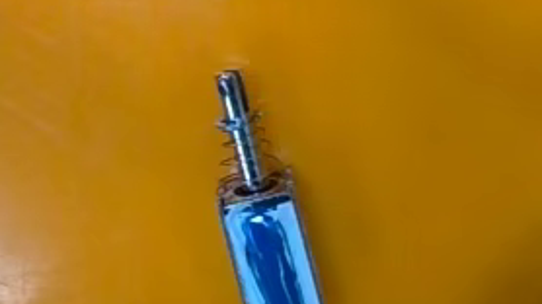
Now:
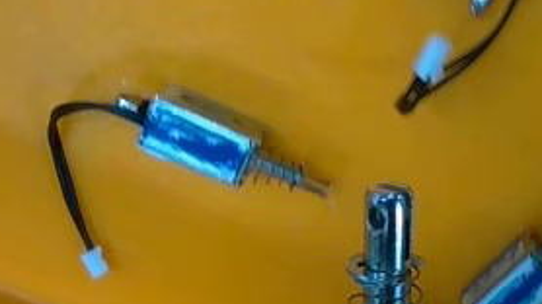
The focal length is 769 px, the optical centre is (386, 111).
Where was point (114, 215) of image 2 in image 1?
out of view
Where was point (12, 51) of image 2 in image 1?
out of view
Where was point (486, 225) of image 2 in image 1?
out of view
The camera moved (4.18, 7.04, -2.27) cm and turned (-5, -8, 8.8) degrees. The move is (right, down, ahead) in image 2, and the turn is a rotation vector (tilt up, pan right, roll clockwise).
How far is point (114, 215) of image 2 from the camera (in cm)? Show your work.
Match in image 1: out of view, so can't triangulate
Depth ≈ 22.2 cm
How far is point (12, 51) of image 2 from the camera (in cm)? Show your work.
Match in image 1: out of view, so can't triangulate
Depth ≈ 20.6 cm
